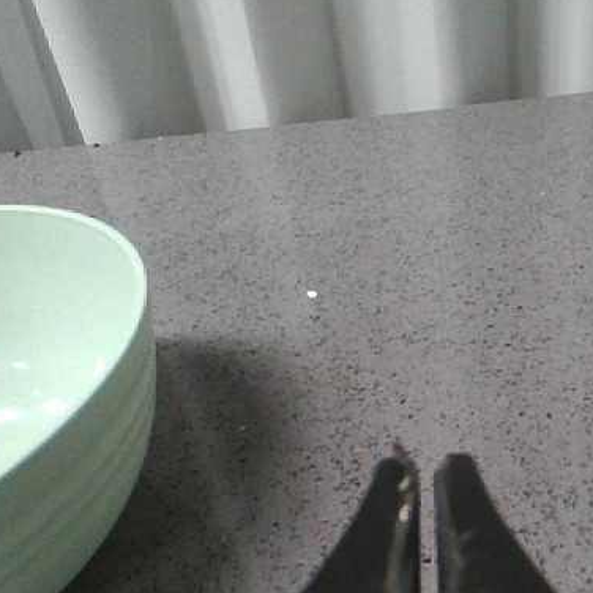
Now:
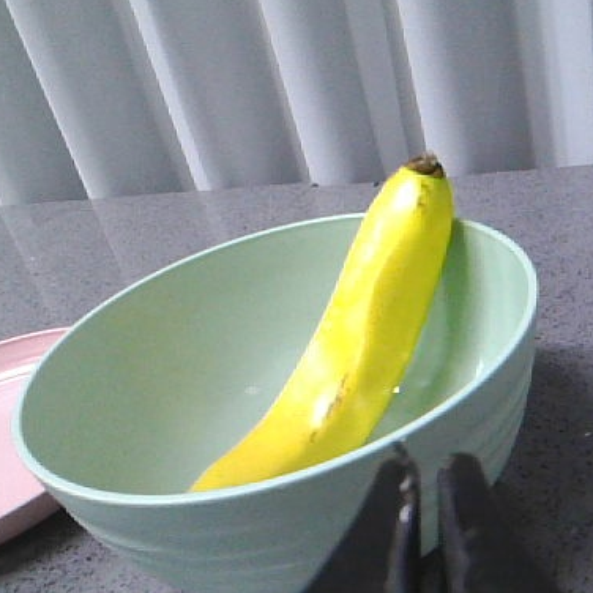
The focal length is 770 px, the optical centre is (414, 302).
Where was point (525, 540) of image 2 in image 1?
[171, 559]
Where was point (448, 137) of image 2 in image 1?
[100, 104]
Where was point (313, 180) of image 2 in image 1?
out of view
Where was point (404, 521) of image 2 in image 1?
on the gripper
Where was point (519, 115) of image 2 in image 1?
[177, 75]
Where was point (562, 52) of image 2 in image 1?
[212, 9]
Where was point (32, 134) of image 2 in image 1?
out of view
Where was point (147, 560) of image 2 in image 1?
out of view
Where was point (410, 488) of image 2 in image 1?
on the gripper
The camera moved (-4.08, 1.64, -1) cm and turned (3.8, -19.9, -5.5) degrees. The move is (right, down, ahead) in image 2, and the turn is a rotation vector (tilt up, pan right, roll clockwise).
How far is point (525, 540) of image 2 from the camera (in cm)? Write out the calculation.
Match in image 1: (171, 559)
Lens distortion: small
With the camera's turn undone = (171, 559) rotated by (-3.8, 19.9, 5.5) degrees = (418, 591)
Disparity in x = 418 - 525 = -107 px
Pixels from centre = 418 - 414 = 4 px
Depth = (focal length * move right - pixels from centre * move ahead) / disparity = (770 * (-4.08) - 4 * (-1)) / (-107) = (-3141.6 - (-4)) / (-107) = -3137.6 / (-107) = 29.3 cm
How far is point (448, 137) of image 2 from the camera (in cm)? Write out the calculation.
Match in image 1: (100, 104)
Lens distortion: small
With the camera's turn undone = (100, 104) rotated by (-3.8, 19.9, 5.5) degrees = (401, 155)
Disparity in x = 401 - 448 = -47 px
Pixels from centre = 401 - 414 = -13 px
Depth = (focal length * move right - pixels from centre * move ahead) / disparity = (770 * (-4.08) - (-13) * (-1)) / (-47) = (-3141.6 - 13) / (-47) = -3154.6 / (-47) = 67.1 cm
